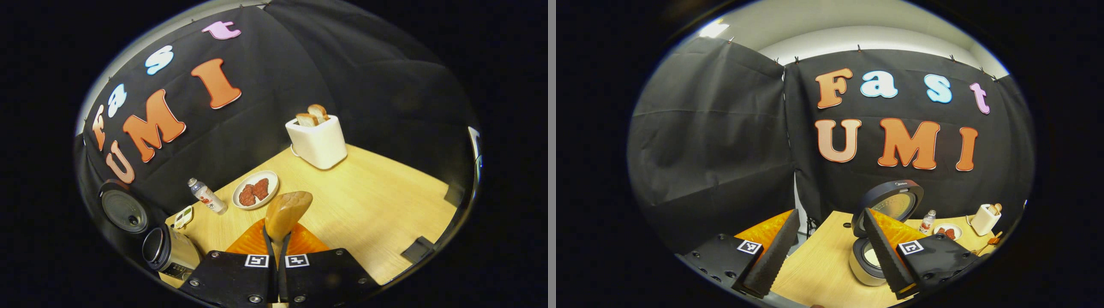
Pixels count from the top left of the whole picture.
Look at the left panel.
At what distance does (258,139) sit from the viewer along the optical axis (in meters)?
0.683

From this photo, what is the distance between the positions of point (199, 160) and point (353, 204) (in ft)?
2.222

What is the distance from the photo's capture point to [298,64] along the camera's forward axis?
581mm

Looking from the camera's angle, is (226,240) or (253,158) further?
(253,158)

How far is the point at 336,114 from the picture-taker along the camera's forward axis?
73.6 cm

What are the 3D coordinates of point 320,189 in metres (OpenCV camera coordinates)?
(0.125, 0.104, 0.363)

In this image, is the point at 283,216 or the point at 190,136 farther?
the point at 190,136

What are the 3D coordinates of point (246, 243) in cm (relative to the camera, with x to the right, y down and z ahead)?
(-2.2, 7.6, 8.4)

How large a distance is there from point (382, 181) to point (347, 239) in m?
0.185

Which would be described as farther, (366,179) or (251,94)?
(251,94)

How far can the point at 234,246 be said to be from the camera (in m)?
0.078

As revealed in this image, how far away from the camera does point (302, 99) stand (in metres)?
0.672

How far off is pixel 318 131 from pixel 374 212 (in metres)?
0.263

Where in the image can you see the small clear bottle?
(206, 199)

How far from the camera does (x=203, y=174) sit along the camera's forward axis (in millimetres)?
647

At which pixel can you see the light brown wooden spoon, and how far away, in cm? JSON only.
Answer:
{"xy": [286, 211], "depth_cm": 9.2}

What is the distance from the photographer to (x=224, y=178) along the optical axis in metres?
0.694

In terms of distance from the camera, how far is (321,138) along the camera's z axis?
13.47 inches

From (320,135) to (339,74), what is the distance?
1.654 feet
